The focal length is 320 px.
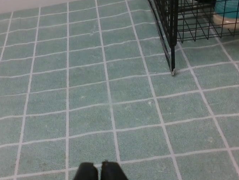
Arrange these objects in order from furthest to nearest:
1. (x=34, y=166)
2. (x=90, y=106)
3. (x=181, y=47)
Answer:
(x=181, y=47) > (x=90, y=106) > (x=34, y=166)

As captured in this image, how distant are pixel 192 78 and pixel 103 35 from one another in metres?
0.154

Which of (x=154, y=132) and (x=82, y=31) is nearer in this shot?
(x=154, y=132)

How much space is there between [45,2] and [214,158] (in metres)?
0.404

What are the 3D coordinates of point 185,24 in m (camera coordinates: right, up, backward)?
(0.089, 0.089, -0.456)

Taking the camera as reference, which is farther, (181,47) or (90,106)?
(181,47)

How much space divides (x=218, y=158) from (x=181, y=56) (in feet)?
0.511

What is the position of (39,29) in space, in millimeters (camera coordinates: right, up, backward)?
(-123, 93, -492)

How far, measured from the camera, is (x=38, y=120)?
1.090 ft

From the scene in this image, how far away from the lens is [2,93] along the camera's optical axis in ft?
1.226

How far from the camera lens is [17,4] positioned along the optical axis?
551 mm

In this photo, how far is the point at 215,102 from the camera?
333 mm

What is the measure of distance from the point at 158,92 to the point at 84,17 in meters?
0.215

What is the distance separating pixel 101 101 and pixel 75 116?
0.112ft

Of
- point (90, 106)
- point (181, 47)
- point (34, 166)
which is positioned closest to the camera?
point (34, 166)

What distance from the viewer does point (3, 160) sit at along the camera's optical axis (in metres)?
0.293

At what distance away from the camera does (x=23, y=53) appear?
44.3cm

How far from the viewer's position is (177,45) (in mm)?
420

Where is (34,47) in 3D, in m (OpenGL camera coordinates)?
(-0.120, 0.060, -0.453)

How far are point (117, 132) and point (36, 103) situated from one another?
104mm

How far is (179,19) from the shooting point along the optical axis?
1.536ft

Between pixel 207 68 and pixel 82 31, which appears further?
pixel 82 31

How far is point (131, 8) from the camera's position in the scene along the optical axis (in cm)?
51.6
